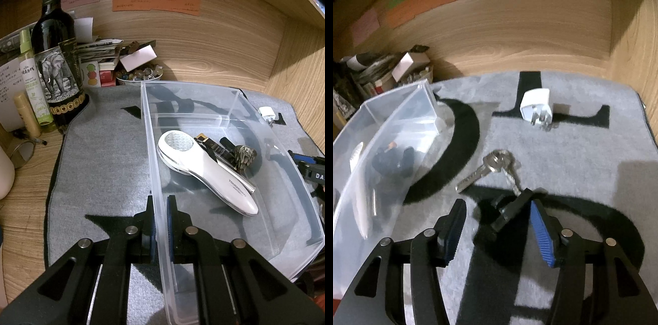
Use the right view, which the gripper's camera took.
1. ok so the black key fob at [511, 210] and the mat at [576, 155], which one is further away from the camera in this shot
the mat
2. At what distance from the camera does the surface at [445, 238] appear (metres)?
0.071 metres
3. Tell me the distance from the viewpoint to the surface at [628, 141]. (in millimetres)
142 millimetres
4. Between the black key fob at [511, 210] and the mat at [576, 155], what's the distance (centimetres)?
9.1 centimetres
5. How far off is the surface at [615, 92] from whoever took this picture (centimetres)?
17.8 centimetres
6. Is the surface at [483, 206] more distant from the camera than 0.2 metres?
nope
